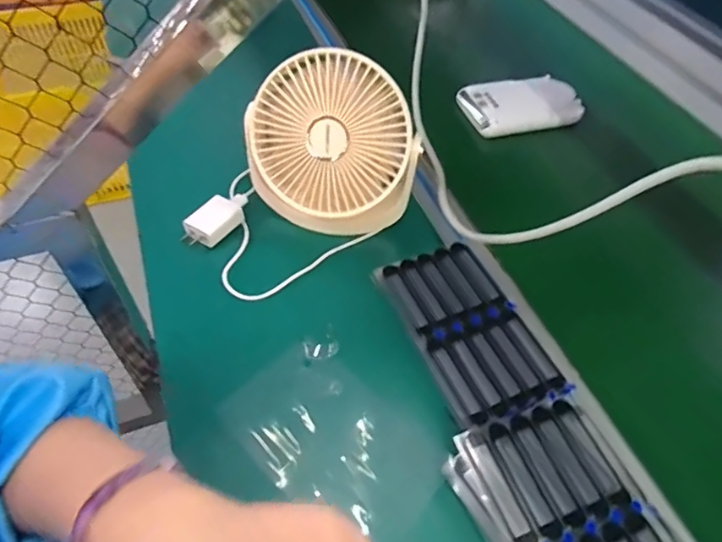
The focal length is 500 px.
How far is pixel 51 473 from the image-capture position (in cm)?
26.9

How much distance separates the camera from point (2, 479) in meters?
0.253

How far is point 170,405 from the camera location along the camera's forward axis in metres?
0.433

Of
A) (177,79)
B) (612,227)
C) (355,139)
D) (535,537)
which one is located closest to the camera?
(177,79)

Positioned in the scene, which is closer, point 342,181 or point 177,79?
point 177,79

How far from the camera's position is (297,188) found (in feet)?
1.563

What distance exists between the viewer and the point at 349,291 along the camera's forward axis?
1.602ft

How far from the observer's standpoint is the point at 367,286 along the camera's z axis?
49.1 cm

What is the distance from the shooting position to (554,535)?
334 mm

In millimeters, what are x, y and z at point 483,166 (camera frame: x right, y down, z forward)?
(156, -135, 645)

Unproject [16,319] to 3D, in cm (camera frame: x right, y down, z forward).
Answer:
(-25.3, 3.5, 36.3)

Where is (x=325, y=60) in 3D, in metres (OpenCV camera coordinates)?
(-0.030, -0.182, 0.429)

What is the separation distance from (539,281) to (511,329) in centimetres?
34.5

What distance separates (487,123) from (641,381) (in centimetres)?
40.8

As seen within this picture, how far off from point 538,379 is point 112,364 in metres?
0.370

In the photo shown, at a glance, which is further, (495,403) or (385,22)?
(385,22)

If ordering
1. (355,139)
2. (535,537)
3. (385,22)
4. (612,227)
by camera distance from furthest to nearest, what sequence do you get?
(385,22), (612,227), (355,139), (535,537)

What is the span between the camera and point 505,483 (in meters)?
0.355

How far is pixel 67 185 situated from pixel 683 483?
72.4 cm

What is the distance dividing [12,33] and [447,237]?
381 mm

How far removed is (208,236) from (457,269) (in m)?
0.245

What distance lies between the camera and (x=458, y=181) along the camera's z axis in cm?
64.1
